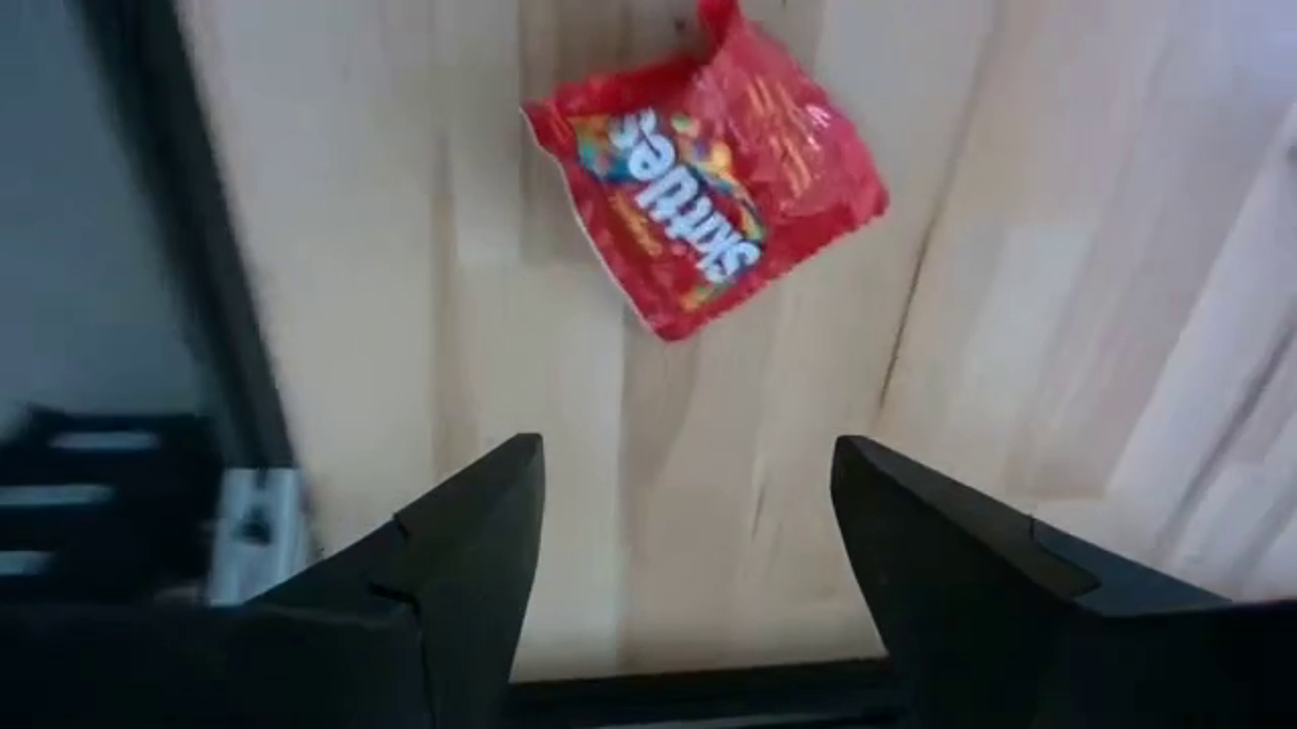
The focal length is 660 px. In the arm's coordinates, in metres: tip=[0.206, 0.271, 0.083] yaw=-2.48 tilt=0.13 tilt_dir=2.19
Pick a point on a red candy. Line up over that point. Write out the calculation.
Red candy: pixel (710, 150)
Spot straight below the gripper: (686, 295)
Offset right in the picture ≈ 0.004 m
Offset up in the picture ≈ 0.040 m
Picture right, in the arm's axes = (cos(yaw), sin(yaw)) = (cos(-2.48), sin(-2.48)) = (-0.789, -0.614)
Picture up, in the arm's axes = (-sin(yaw), cos(yaw)) = (0.614, -0.789)
Move = offset right × picture right + offset up × picture up = 0.004 × (-0.789, -0.614) + 0.040 × (0.614, -0.789) = (0.021, -0.034) m
Target = tip + move = (0.206, 0.271) + (0.021, -0.034) = (0.227, 0.237) m
Distance to move = √(0.021² + (-0.034)²) = 0.040 m
Lined up before moving (within 0.02 m)? 0.040 ≥ 0.02, so no
